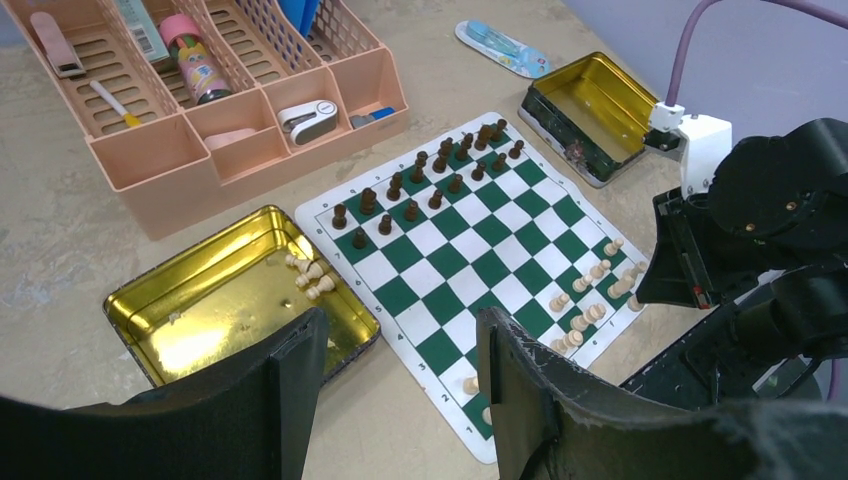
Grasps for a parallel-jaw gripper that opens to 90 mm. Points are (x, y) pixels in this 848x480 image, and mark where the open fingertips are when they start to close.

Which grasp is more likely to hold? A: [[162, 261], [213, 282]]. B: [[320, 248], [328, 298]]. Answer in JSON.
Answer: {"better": "A", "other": "slips"}

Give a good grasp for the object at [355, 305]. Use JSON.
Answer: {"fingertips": [[285, 298], [336, 256]]}

